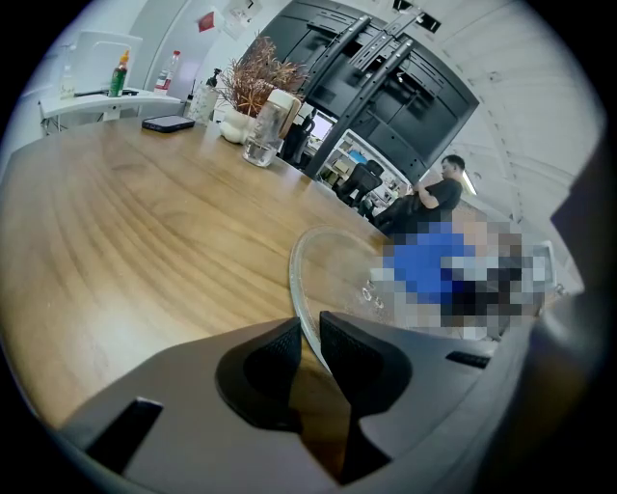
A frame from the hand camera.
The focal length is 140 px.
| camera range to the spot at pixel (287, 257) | 156 mm |
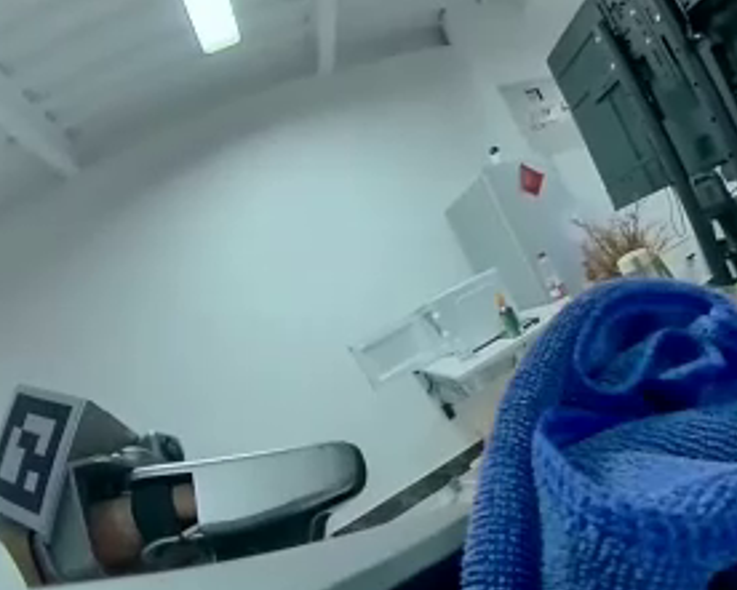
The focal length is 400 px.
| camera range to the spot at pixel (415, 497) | 2288 mm |
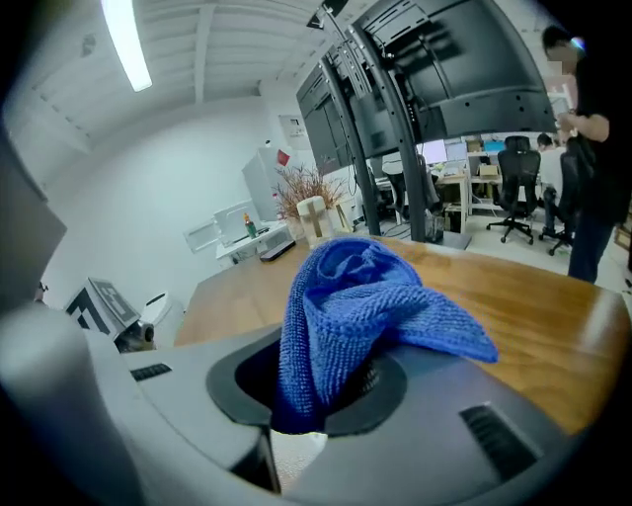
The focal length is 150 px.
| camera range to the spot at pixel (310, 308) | 72 mm |
